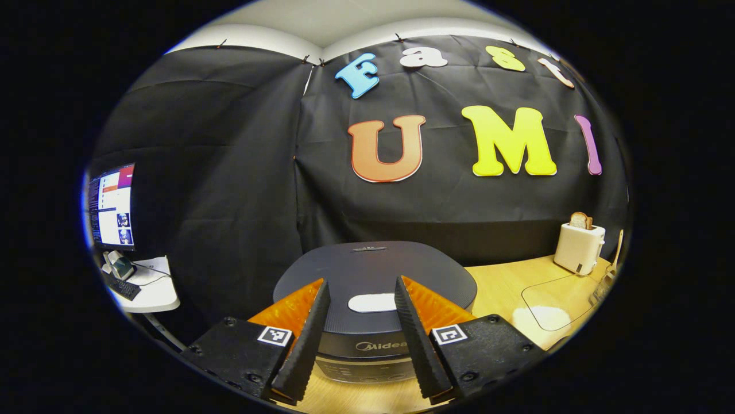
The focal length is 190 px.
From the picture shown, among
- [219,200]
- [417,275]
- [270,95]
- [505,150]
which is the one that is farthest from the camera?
[270,95]

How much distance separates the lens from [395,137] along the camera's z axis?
0.63 metres

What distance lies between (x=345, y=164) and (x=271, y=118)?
45.7 centimetres

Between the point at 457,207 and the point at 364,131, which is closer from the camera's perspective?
the point at 457,207

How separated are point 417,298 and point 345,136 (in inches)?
29.25

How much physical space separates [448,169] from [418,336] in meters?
0.58

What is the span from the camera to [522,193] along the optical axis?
1.412ft

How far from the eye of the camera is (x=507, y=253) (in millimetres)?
482

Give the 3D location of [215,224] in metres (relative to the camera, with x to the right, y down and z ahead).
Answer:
(-0.580, 0.070, 0.519)

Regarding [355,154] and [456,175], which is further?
[355,154]

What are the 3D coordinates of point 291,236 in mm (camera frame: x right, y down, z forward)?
(-324, 139, 734)

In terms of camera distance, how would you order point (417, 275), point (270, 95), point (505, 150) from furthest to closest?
1. point (270, 95)
2. point (505, 150)
3. point (417, 275)

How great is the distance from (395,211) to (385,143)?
0.29m

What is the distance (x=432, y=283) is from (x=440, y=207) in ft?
1.50

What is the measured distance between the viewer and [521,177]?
427mm

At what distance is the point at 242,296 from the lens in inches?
21.67

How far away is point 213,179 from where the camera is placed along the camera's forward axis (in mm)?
513

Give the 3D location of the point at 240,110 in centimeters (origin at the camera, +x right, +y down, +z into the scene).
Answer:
(-56.1, -49.3, 54.8)

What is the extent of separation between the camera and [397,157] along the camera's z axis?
2.048 feet

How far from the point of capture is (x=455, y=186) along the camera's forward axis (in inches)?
21.17

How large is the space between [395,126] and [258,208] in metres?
0.66

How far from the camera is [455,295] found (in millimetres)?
122
